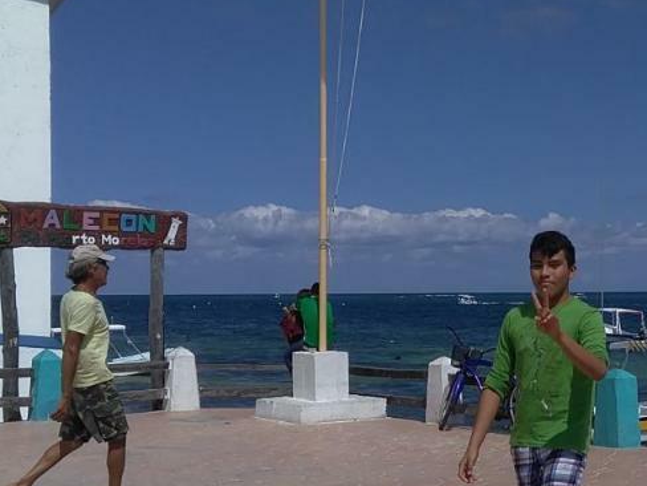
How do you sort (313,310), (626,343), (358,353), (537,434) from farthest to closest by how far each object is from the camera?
(358,353)
(626,343)
(313,310)
(537,434)

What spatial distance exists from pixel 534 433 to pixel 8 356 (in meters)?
12.4

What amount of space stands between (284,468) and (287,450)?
3.58ft

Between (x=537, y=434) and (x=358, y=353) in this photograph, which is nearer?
(x=537, y=434)

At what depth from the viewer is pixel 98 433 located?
27.2 ft

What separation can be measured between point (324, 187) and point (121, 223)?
11.0ft

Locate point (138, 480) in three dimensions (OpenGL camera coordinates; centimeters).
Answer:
(-170, -222, -1049)

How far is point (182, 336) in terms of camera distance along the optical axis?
7978 centimetres

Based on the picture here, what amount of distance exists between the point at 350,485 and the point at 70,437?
275 centimetres

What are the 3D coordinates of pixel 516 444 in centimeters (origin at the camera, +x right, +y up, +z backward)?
(84, -88, -468)

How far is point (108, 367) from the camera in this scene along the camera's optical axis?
867cm

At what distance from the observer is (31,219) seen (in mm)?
15341

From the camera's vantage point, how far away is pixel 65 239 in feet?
51.3

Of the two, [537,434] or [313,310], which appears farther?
[313,310]

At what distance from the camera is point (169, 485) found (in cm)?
1018

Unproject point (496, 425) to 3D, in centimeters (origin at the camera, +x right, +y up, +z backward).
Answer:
(262, -277, -1634)

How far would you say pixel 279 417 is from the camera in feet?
46.9

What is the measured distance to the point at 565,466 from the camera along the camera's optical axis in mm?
4546

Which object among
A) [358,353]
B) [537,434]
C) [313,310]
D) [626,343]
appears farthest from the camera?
[358,353]

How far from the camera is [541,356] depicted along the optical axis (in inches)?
184

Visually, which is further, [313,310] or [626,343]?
[626,343]

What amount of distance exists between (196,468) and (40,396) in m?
5.09

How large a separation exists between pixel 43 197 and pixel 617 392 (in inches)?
502
